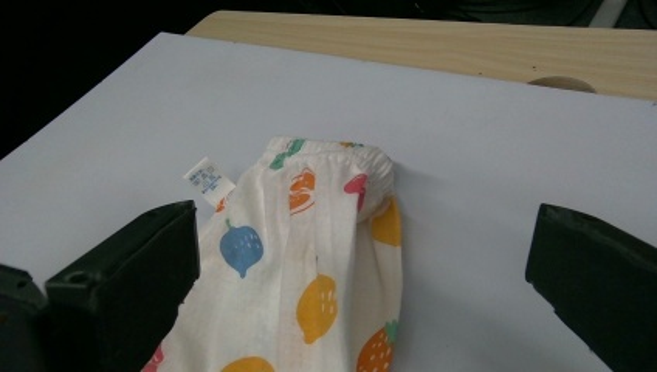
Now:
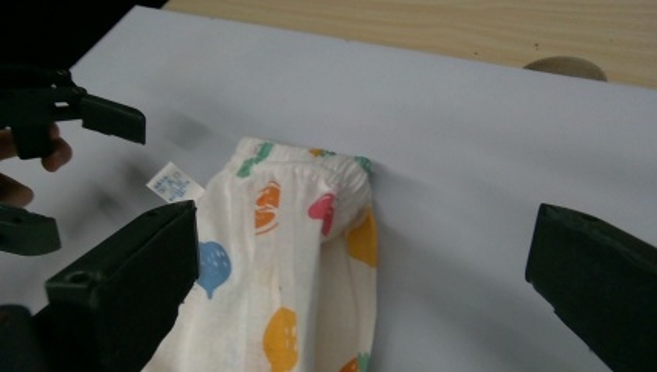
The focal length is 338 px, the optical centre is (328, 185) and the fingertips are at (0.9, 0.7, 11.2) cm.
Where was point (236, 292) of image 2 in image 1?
[268, 270]
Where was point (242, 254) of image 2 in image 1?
[274, 236]
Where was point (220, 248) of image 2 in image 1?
[253, 232]
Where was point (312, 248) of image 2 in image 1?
[348, 219]
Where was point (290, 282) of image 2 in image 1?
[327, 251]
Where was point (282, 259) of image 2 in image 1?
[319, 231]
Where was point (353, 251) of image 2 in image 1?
[377, 235]
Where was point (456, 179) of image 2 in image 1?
[468, 174]
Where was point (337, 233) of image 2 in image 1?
[364, 216]
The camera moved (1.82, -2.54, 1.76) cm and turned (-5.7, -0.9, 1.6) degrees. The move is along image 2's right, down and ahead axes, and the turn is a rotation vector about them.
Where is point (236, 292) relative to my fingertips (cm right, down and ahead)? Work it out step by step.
Same point in image 1: (268, 270)
Lens distortion: small
Without the rotation = (268, 270) rotated by (5.7, 0.9, -1.6) degrees = (276, 236)
Disparity in y = 236 - 292 = -56 px
Pixels from centre = 236 - 185 = 51 px
Depth = (focal length * move down - pixels from centre * move ahead) / disparity = (338 * (-2.54) - 51 * 1.76) / (-56) = (-858.52 - 89.76) / (-56) = -948.28 / (-56) = 16.9 cm
Right of the camera = (x - centre x) * depth / focal length = (236 - 328) * 16.9 / 338 = -4.6 cm
Down from the camera = (y - centre y) * depth / focal length = (292 - 185) * 16.9 / 338 = 5.3 cm
Offset = (right, down, depth) - fingertips = (-4.6, 5.3, 16.9) - (0.9, 0.7, 11.2) = (-5.5, 4.6, 5.7) cm
Between the fingers? no
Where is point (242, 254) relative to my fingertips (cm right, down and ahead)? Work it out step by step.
Same point in image 1: (274, 236)
Lens distortion: small
Without the rotation = (274, 236) rotated by (5.7, 0.9, -1.6) degrees = (281, 203)
Disparity in y = 203 - 254 = -51 px
Pixels from centre = 203 - 185 = 18 px
Depth = (focal length * move down - pixels from centre * move ahead) / disparity = (338 * (-2.54) - 18 * 1.76) / (-51) = (-858.52 - 31.68) / (-51) = -890.2 / (-51) = 17.5 cm
Right of the camera = (x - centre x) * depth / focal length = (242 - 328) * 17.5 / 338 = -4.5 cm
Down from the camera = (y - centre y) * depth / focal length = (254 - 185) * 17.5 / 338 = 3.6 cm
Offset = (right, down, depth) - fingertips = (-4.5, 3.6, 17.5) - (0.9, 0.7, 11.2) = (-5.4, 2.9, 6.3) cm
Between the fingers? no
